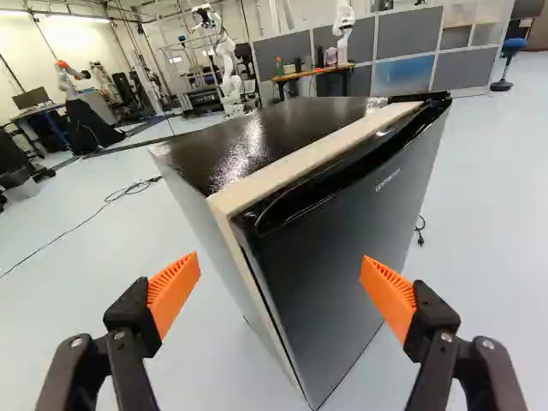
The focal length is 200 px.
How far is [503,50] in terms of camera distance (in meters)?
2.955

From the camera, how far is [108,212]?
6.400ft

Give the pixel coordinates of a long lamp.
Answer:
[13, 13]

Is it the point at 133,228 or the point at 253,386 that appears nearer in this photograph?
the point at 253,386

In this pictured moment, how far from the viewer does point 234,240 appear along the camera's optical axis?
0.754 feet

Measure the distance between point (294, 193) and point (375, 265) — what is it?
0.354 feet

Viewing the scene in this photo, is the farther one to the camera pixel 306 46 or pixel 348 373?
pixel 306 46

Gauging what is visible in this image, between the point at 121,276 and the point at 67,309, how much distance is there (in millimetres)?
298

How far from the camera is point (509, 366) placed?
0.287ft

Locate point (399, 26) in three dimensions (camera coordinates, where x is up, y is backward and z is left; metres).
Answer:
(2.562, -2.664, -1.560)

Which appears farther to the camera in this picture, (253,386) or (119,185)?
(119,185)

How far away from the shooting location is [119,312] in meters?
0.105

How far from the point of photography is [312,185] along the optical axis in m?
0.234

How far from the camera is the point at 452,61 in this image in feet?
9.356

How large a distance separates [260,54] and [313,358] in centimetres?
350.2

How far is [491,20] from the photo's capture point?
2.521m

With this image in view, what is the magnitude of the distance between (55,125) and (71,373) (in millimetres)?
6712

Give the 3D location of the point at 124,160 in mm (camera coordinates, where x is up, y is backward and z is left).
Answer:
(915, -3328, 2640)
